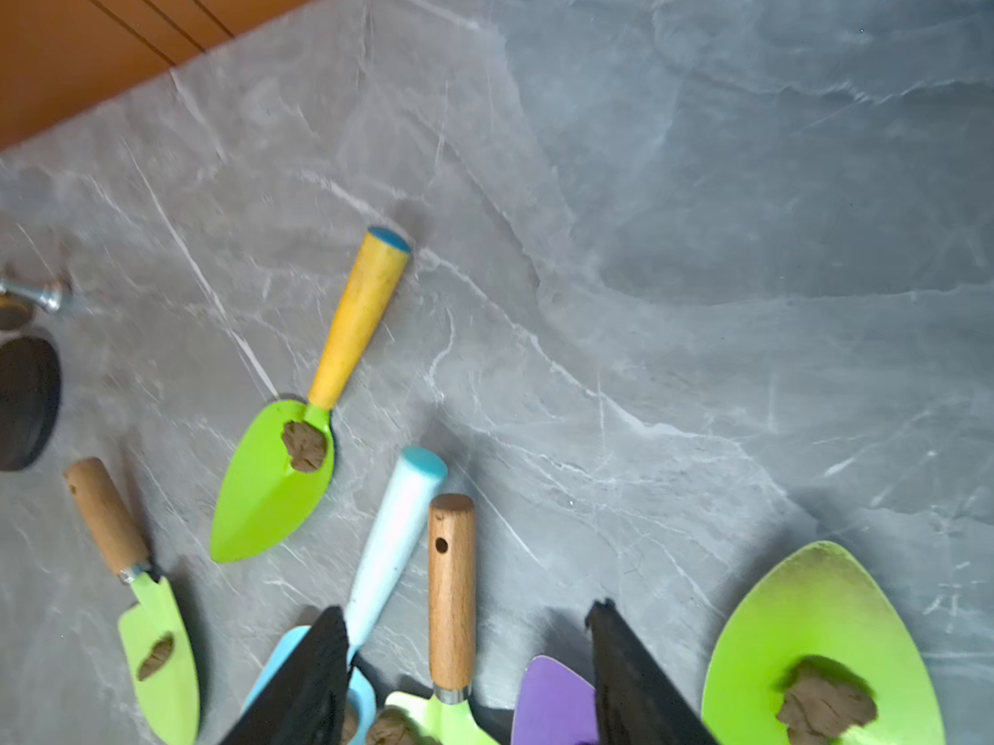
The yellow handle near [384, 250] or the purple trowel — which is the hand nearer to? the purple trowel
